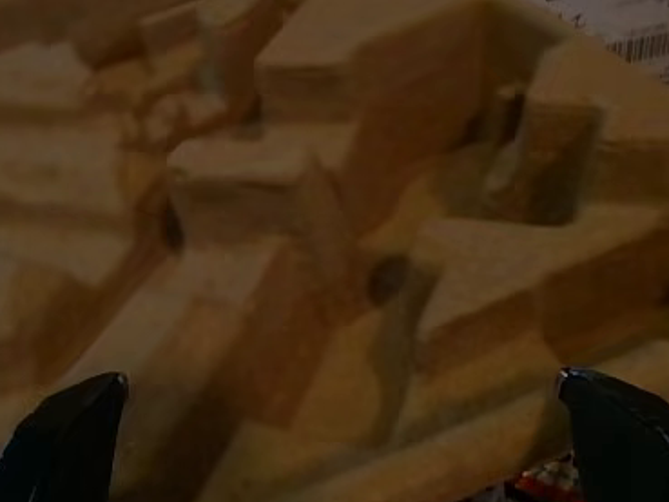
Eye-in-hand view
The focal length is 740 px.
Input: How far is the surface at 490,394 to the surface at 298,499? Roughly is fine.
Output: approx 4 centimeters
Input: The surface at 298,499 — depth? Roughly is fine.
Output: Maybe 11 centimeters.
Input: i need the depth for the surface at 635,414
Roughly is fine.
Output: Close to 9 centimeters.
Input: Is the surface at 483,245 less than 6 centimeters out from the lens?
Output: no
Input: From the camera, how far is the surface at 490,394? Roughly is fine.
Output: Approximately 12 centimeters.
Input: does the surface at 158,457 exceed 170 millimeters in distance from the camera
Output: no
